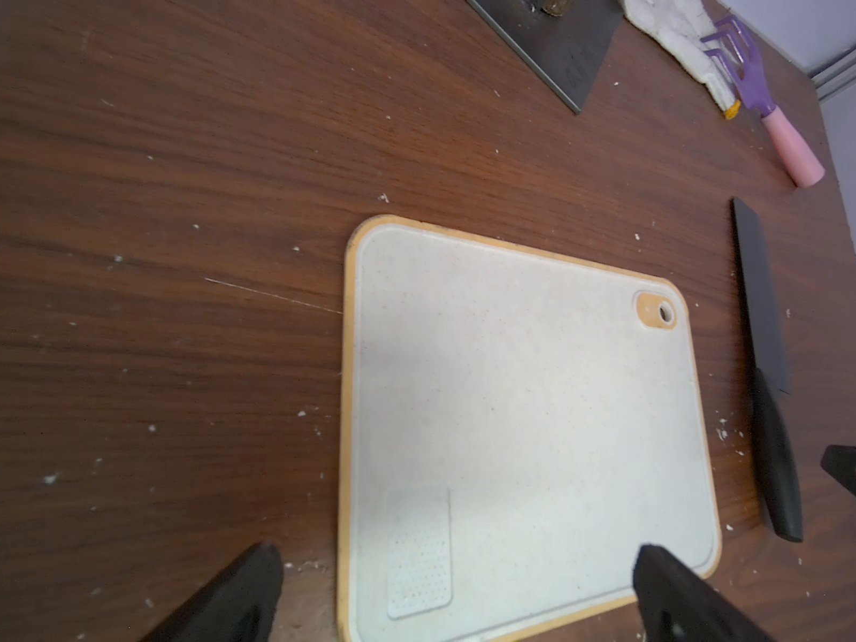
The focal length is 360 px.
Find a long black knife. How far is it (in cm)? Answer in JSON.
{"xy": [767, 368], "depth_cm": 32.3}
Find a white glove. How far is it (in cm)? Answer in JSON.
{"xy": [682, 36], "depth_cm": 34.4}
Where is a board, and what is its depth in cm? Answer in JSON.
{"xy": [525, 446], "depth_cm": 19.7}
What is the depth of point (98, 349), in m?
0.13
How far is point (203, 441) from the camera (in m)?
0.14
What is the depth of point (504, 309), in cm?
20.7
